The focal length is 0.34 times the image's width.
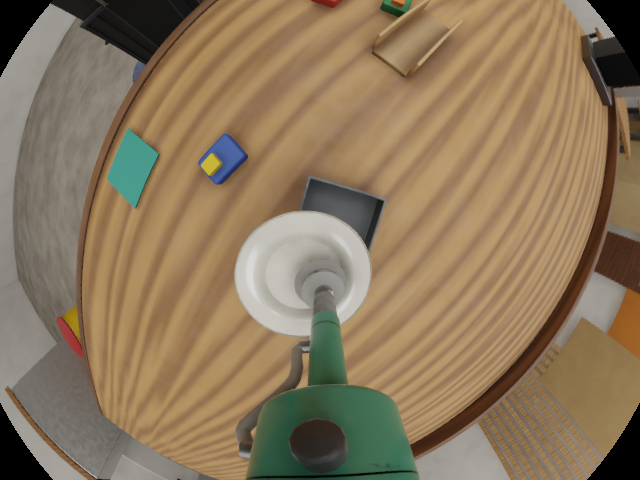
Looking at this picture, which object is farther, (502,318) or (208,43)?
(502,318)

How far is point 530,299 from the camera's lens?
32.3cm

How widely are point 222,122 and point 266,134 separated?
2.42 inches

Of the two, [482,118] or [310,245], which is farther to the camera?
[482,118]

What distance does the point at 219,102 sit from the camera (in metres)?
0.21

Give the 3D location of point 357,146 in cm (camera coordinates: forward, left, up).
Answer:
(23.7, -4.4, 11.1)

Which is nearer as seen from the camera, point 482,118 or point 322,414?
point 322,414

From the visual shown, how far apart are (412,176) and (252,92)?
0.742 feet

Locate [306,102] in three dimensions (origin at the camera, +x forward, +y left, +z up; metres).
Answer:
(0.221, 0.016, 0.163)

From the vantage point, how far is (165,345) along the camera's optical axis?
30.2 cm

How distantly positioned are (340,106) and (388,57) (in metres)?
0.10

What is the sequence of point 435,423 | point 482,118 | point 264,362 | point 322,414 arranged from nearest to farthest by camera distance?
1. point 322,414
2. point 482,118
3. point 264,362
4. point 435,423

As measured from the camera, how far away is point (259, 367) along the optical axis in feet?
1.04

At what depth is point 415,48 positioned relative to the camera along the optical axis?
19.4cm

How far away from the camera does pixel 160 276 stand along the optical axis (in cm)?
26.7

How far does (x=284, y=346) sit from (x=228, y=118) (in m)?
0.33

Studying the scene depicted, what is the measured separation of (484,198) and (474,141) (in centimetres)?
8.7

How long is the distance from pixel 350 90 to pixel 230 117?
150 mm

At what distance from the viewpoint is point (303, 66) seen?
0.21 m

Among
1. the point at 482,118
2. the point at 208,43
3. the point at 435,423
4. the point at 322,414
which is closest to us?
the point at 322,414

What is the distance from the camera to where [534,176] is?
0.825 ft

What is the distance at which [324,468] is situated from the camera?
0.03 metres

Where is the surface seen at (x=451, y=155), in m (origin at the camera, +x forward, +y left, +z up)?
(0.242, -0.180, 0.116)
